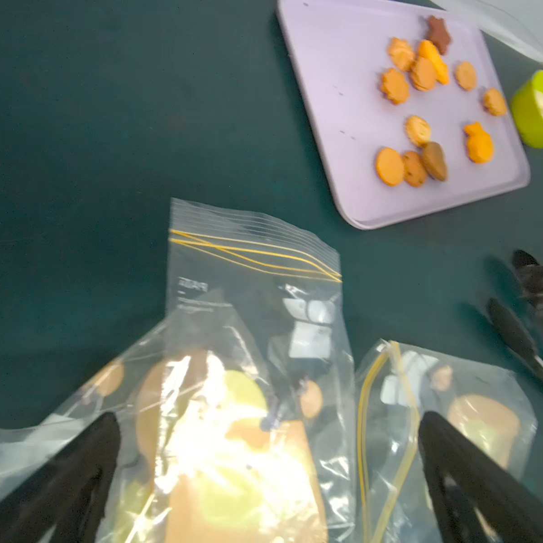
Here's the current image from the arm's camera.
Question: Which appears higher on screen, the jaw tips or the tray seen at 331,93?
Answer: the tray seen at 331,93

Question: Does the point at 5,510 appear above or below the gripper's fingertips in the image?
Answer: below

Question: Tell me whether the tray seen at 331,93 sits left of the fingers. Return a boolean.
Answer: false

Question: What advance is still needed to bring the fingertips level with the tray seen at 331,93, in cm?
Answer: 32.5 cm

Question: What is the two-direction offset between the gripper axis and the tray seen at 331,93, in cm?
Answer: right by 7.2 cm; up by 9.1 cm

